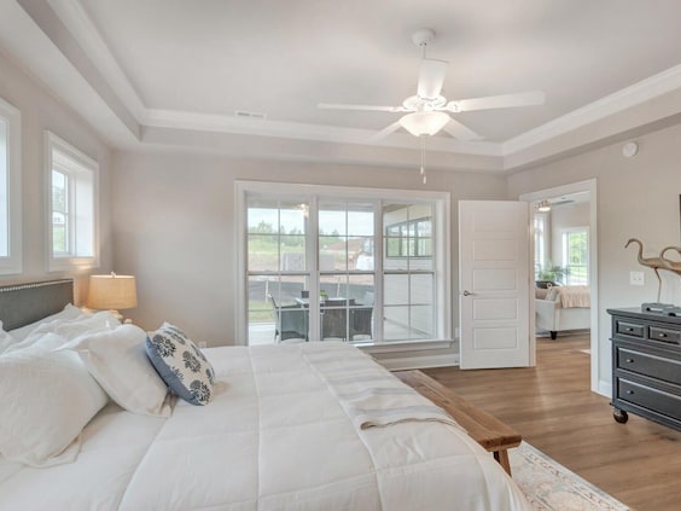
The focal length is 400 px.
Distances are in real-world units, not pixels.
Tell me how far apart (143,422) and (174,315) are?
271 centimetres

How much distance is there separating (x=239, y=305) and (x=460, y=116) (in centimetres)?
288

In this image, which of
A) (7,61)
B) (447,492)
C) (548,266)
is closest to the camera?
(447,492)

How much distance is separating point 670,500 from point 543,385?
1.91m

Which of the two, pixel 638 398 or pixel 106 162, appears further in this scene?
pixel 106 162

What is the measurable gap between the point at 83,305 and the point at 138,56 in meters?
1.95

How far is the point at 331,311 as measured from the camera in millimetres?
4525

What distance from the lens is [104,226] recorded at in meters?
3.74

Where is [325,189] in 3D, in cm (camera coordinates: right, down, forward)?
(-16, -72, 437)

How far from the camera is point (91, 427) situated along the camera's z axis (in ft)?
4.85

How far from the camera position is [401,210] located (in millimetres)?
4725

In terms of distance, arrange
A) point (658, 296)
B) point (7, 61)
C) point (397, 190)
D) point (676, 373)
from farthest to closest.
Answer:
point (397, 190) → point (658, 296) → point (676, 373) → point (7, 61)

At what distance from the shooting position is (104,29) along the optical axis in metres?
2.38

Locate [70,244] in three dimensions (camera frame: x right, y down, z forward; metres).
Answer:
(-2.10, -0.08, 3.23)

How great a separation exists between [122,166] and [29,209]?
163 cm

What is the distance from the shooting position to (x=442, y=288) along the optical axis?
4.74 meters

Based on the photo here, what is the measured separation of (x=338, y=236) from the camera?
453 centimetres

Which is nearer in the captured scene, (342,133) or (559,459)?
(559,459)

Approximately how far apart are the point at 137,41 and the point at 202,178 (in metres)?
1.69

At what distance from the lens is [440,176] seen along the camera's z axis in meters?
4.72

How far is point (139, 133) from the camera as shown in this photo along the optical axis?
12.0ft

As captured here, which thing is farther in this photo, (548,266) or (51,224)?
(548,266)

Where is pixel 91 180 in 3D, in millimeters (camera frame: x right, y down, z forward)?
(-2092, -629, 3470)
